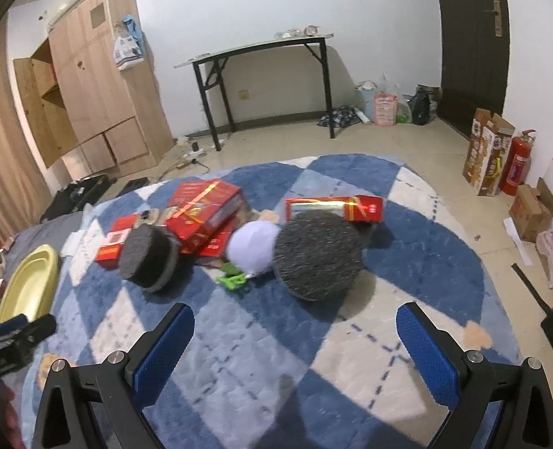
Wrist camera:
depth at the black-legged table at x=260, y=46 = 1.20 m.
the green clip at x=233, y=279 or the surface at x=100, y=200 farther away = The surface at x=100, y=200.
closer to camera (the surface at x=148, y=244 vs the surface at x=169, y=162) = The surface at x=148, y=244.
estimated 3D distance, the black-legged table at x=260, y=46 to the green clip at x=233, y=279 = 1.47 m.
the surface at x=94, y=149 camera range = 1.67 m.
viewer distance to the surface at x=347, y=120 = 1.72 m.
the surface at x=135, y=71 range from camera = 1.42 m.
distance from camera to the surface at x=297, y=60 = 1.62 m.
